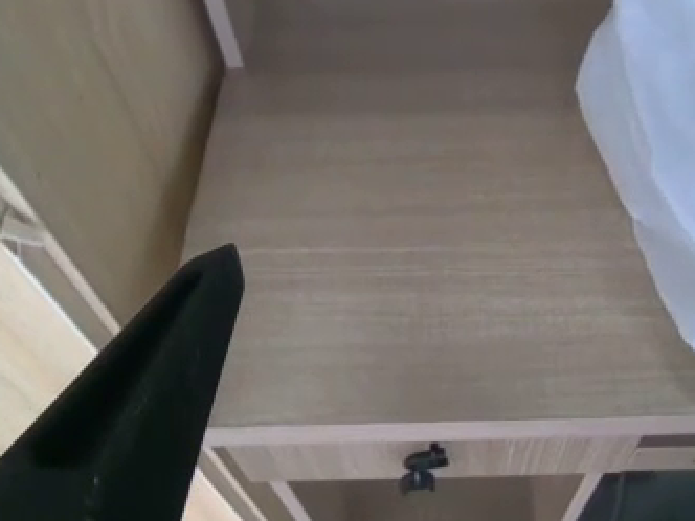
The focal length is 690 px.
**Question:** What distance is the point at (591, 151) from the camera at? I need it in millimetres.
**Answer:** The camera is 518 mm from the point at (591, 151).

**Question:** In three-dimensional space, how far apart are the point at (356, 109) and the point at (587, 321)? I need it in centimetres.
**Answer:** 25.7 cm

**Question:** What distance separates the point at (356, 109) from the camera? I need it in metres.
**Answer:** The depth is 0.567 m.

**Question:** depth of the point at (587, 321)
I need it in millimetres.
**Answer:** Maybe 430 mm.

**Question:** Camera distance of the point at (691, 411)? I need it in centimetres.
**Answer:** It's about 38.7 cm away.

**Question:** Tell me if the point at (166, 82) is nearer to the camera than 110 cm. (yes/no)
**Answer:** yes

